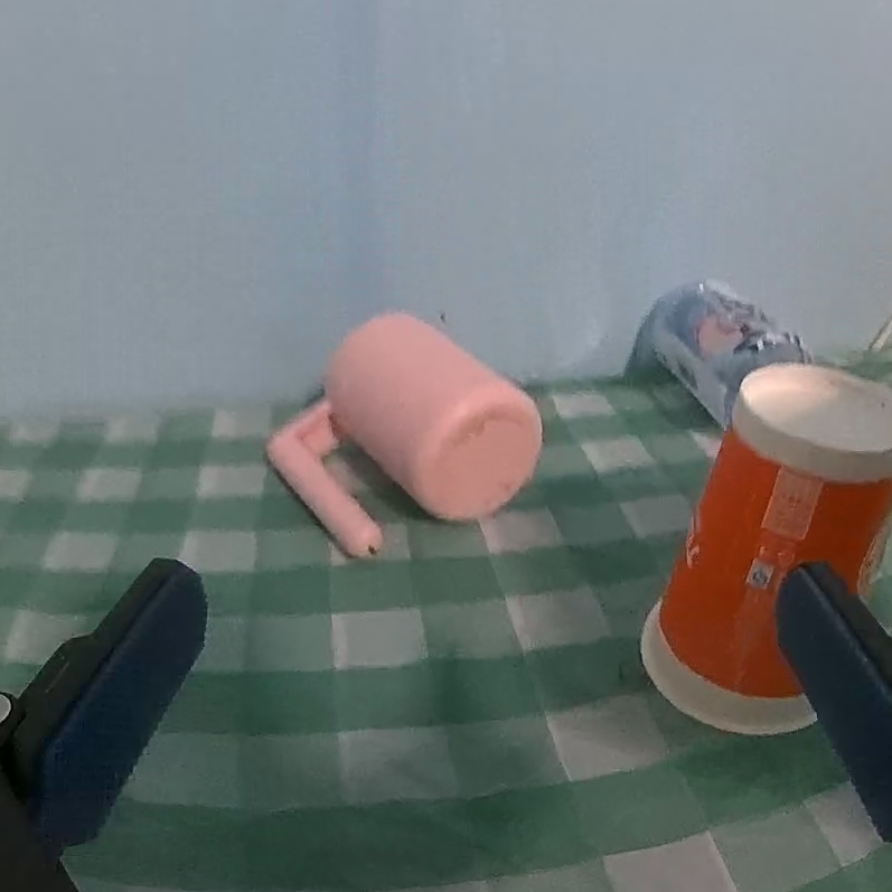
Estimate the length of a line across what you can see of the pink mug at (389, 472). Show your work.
Physical size ~ 10.6 cm
Opposite edges: (337, 543), (474, 358)
Apparent size = sqrt((474 - 337)**2 + (543 - 358)**2) = 230 px
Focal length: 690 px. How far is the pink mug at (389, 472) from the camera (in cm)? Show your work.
Distance from the camera = focal length * physical size / apparent size = 690 * 10.6 / 230 = 31.8 cm
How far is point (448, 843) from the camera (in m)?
0.17
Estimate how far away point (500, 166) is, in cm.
40.6
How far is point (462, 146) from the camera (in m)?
0.40
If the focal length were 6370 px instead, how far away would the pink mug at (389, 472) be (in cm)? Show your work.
Distance from the camera = focal length * physical size / apparent size = 6370 * 10.6 / 230 = 293.6 cm
